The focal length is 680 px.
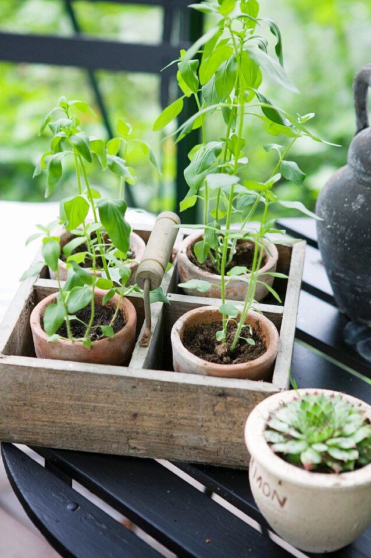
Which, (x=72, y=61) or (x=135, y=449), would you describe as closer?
(x=135, y=449)

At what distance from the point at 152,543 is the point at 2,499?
16.2 inches

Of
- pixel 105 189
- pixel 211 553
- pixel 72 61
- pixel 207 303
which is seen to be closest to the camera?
pixel 211 553

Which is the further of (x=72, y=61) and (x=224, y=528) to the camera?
(x=72, y=61)

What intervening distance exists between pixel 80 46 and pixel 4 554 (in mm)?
1261

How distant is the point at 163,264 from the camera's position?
86 cm

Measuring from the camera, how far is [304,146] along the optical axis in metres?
2.72

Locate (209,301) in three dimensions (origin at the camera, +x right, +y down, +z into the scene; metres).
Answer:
(0.03, 0.03, 0.96)

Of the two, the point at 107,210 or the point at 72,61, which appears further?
the point at 72,61

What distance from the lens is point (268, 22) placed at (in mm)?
847

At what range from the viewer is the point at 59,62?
5.85 ft

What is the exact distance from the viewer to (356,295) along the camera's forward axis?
1.08m

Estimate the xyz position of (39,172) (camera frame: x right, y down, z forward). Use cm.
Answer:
(-18, -13, 85)

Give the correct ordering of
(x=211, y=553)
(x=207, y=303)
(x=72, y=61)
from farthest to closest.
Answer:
(x=72, y=61)
(x=207, y=303)
(x=211, y=553)

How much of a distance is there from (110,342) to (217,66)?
36 cm

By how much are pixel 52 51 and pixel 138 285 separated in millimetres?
1094

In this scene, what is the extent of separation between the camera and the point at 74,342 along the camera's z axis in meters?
0.85

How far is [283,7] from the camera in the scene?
2.67 metres

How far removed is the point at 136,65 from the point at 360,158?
0.91m

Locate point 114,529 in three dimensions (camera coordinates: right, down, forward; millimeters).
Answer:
(-86, 302, 820)

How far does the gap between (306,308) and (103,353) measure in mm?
482

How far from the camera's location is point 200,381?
823 mm

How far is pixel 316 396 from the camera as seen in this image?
778 millimetres
